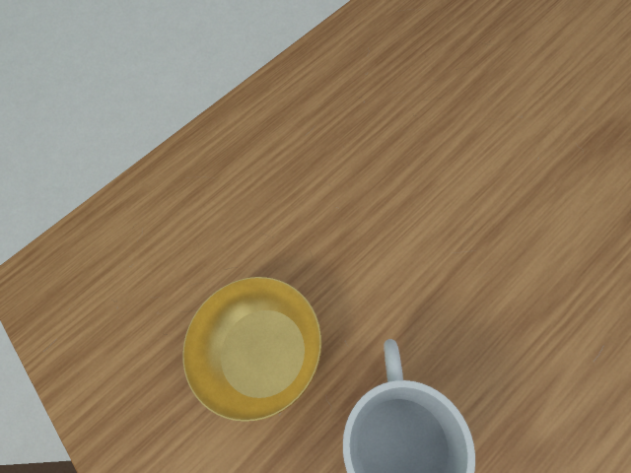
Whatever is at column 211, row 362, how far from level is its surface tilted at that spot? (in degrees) 47°
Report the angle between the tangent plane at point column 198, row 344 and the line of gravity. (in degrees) 25°
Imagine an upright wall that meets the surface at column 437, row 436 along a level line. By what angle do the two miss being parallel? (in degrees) 90°
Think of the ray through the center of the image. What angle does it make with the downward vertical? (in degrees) 27°
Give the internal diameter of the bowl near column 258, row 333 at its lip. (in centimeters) 11.9 cm
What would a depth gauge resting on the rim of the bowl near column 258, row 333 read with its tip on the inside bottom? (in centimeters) 3.8 cm
